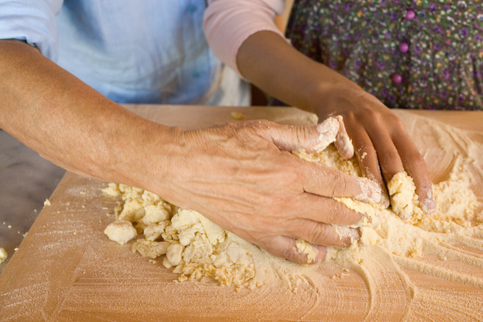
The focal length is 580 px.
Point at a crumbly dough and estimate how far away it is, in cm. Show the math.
Pixel: (242, 256)
Endpoints: (112, 239), (471, 198)
Size in the image = √((471 - 112)² + (239 - 198)²) = 361 px
Physical size ≈ 29.0 cm
Distance from the camera = focal length × physical size / size in the image = 580 × 29.0 / 361 = 46.6 cm
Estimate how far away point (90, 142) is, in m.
0.422
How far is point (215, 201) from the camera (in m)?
0.423
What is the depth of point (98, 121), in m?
0.423
